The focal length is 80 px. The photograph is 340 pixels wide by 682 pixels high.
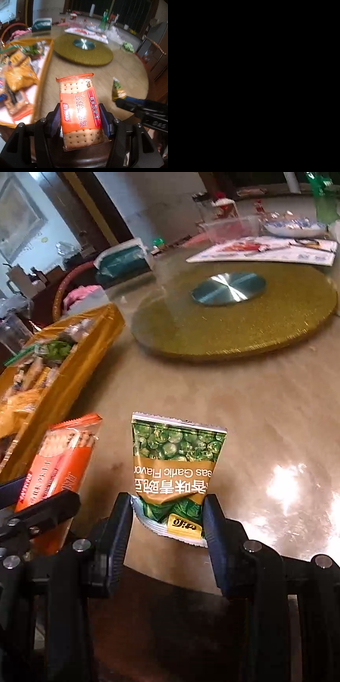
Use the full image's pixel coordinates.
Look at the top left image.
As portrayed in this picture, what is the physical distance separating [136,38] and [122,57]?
1.46 metres

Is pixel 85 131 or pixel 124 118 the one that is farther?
pixel 124 118

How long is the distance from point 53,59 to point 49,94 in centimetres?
15.6

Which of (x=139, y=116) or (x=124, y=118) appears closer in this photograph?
(x=139, y=116)

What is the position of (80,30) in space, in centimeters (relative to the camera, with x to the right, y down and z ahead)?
(-2.3, -41.6, 52.0)

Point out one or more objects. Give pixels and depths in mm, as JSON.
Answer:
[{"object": "gold snack tray", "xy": [44, 72], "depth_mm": 172}, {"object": "orange cracker packet", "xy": [79, 107], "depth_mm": 108}]

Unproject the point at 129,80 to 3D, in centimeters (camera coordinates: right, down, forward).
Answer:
(20.8, -1.4, 32.0)

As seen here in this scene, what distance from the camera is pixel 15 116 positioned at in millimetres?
101

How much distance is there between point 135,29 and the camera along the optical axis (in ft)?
3.75

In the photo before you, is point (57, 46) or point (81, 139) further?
point (57, 46)

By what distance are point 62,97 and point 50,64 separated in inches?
7.84

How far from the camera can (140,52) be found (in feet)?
3.35

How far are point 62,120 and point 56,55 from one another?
28.1 cm

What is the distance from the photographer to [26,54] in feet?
0.57

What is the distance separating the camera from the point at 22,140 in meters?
0.04

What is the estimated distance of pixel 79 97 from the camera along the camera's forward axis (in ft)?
0.38

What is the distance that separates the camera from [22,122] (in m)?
0.06

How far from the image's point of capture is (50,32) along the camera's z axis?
471mm
